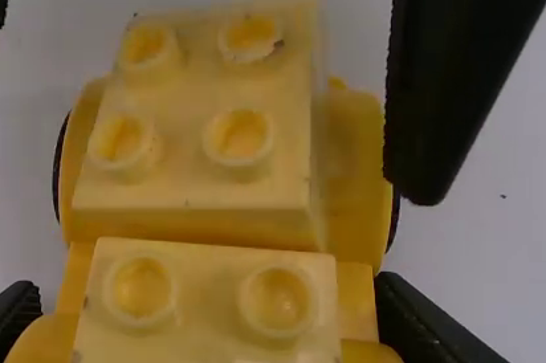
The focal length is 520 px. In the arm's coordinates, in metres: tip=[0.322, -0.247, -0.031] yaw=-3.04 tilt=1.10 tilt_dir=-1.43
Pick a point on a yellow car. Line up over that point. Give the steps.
Yellow car: at (203, 327)
Spot straight below the gripper: (203, 306)
Error right in the image ≈ 0.003 m
Error up in the image ≈ -0.012 m
Image right, in the arm's axes = (cos(yaw), sin(yaw)) = (cos(-3.04), sin(-3.04)) = (-0.995, -0.101)
Image up, in the arm's axes = (-sin(yaw), cos(yaw)) = (0.101, -0.995)
Move = error right × image right + error up × image up = 0.003 × (-0.995, -0.101) + (-0.012) × (0.101, -0.995) = (-0.004, 0.012) m
Goal = tip + move = (0.322, -0.247) + (-0.004, 0.012) = (0.318, -0.235) m
Distance to move = √((-0.004)² + 0.012²) = 0.013 m
Lined up before moving (within 0.02 m)? 0.013 < 0.02, so yes
